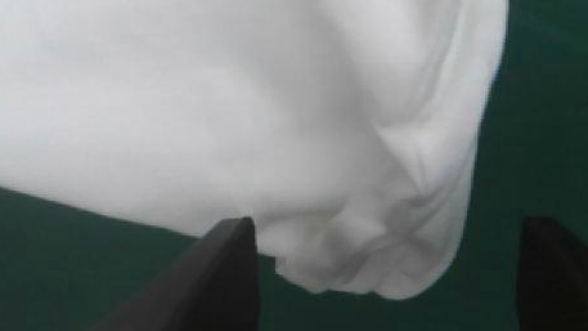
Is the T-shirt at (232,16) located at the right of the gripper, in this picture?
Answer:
no
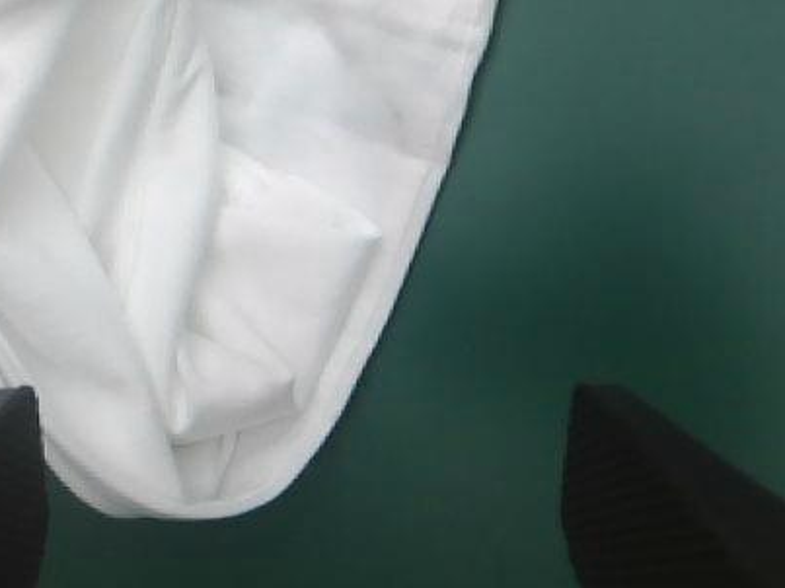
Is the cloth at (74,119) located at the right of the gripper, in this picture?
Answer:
no
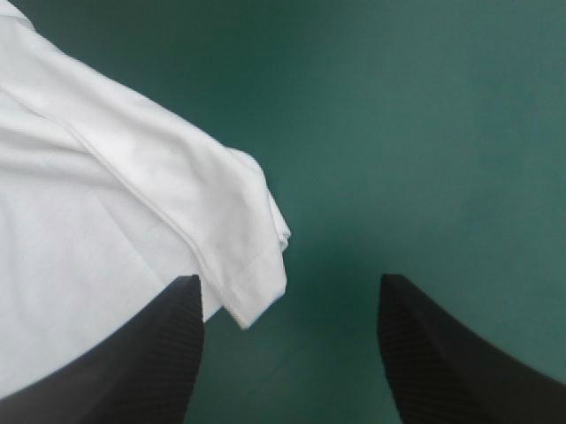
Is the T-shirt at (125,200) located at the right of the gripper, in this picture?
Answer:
no
